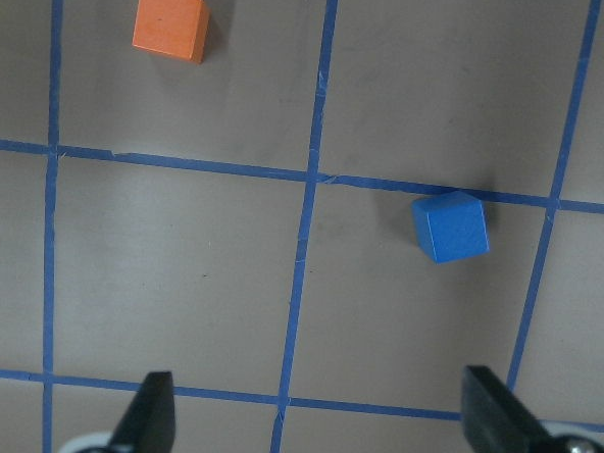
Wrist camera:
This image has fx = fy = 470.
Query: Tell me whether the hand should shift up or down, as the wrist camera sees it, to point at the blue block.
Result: up
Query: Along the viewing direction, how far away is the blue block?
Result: approx. 41.4 cm
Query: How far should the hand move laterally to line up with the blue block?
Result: 13.5 cm to the right
